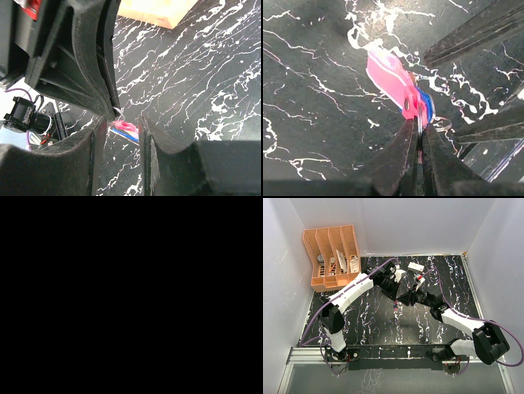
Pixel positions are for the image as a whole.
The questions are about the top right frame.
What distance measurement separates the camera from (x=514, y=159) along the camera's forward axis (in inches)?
16.78

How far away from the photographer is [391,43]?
30.2 centimetres

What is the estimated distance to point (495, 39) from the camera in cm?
11.4

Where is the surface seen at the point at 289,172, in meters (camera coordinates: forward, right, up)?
(0.332, -0.110, -0.080)

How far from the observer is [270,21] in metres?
0.265

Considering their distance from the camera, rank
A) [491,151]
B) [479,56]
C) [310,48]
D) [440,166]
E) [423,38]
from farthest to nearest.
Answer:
[491,151] → [479,56] → [423,38] → [310,48] → [440,166]

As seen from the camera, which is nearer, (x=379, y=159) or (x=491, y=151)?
(x=379, y=159)

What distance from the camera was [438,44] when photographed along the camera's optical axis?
0.122 meters

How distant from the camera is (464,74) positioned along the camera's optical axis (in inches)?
13.48

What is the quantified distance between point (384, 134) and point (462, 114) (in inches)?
3.97

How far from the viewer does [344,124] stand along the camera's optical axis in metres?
0.326

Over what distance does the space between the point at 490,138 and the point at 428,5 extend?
211 mm

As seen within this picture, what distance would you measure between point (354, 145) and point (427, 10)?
0.167 m

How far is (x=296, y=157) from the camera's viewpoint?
327mm

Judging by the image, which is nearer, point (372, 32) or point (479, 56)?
point (372, 32)

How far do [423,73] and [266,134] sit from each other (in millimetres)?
171

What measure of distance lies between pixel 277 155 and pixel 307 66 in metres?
0.101

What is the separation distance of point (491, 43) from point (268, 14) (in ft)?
0.693

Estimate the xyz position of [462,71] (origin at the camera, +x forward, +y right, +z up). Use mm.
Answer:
(339, 81, 31)

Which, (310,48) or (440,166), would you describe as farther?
(310,48)

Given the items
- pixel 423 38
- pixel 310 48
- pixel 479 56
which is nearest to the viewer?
pixel 310 48

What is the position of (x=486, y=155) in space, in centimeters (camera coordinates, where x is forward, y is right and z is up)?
(40.9, 13.1, -8.1)

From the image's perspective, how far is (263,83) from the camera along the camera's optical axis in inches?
11.22
